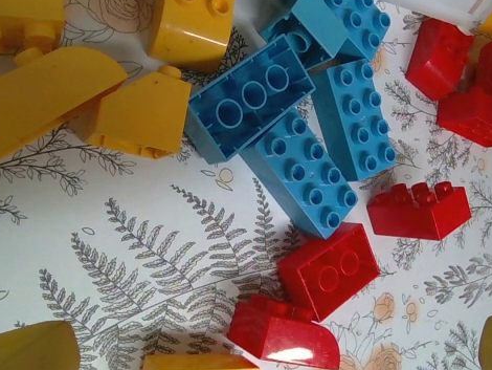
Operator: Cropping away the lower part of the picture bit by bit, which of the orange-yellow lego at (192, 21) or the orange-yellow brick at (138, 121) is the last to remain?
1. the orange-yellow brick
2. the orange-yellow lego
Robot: 2.
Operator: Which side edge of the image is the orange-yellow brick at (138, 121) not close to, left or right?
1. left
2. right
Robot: 2.
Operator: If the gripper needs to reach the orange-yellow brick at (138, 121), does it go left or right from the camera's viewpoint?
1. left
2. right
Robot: 1.
